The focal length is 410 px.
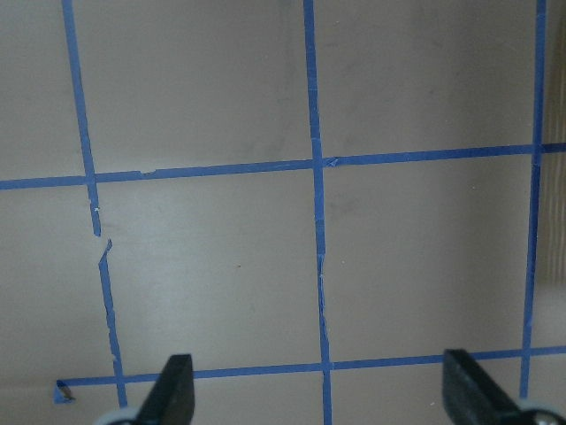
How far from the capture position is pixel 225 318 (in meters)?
0.473

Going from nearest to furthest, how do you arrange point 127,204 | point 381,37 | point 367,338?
point 381,37, point 127,204, point 367,338

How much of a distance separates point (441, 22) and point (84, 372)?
55.3 cm

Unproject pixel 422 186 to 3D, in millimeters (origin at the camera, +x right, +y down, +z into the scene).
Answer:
(149, -28, 447)

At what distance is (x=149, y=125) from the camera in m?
0.432

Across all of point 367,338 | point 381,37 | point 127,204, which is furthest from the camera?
point 367,338

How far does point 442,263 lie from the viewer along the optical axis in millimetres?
463

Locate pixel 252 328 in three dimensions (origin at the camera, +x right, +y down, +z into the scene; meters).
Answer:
(-0.037, 0.133, 0.475)

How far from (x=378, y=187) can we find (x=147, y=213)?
0.830ft

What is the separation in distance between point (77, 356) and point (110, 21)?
1.222ft

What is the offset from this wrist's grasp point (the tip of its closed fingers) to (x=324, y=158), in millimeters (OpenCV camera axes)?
(30, -115, 280)

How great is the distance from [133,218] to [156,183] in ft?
0.153

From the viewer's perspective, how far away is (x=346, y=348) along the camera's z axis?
1.578 feet

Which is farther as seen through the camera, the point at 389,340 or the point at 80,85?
the point at 389,340

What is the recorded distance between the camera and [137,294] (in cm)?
46.6

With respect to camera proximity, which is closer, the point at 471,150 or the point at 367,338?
the point at 471,150

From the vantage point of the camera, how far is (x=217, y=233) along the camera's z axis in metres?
0.454

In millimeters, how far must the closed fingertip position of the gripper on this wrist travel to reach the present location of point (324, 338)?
332

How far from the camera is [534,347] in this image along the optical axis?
1.584 feet

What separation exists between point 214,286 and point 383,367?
22.0 centimetres

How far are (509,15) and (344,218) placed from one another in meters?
0.266

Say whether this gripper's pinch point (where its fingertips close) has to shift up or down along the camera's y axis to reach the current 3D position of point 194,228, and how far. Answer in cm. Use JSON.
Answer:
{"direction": "up", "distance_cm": 4.0}

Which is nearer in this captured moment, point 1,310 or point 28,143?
point 28,143

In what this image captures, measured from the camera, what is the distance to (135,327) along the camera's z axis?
0.474m

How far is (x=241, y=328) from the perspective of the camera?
18.71 inches

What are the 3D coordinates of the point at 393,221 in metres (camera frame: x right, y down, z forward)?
(0.119, 0.010, 0.454)

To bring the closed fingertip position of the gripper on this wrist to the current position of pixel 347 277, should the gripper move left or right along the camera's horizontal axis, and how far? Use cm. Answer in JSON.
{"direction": "right", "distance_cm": 5.9}
